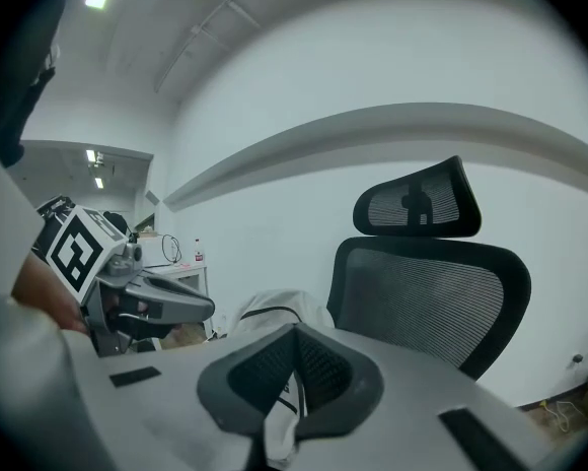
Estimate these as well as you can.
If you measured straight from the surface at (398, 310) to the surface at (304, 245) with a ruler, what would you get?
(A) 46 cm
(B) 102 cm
(A) 46 cm
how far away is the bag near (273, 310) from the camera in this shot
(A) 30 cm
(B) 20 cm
(A) 30 cm
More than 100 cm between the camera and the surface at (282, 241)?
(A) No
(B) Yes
(A) No
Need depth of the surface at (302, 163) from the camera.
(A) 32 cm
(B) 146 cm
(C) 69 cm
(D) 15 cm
(C) 69 cm
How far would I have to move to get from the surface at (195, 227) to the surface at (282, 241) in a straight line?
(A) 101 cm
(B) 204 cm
(A) 101 cm
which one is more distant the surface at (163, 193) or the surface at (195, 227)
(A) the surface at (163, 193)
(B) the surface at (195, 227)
(A) the surface at (163, 193)
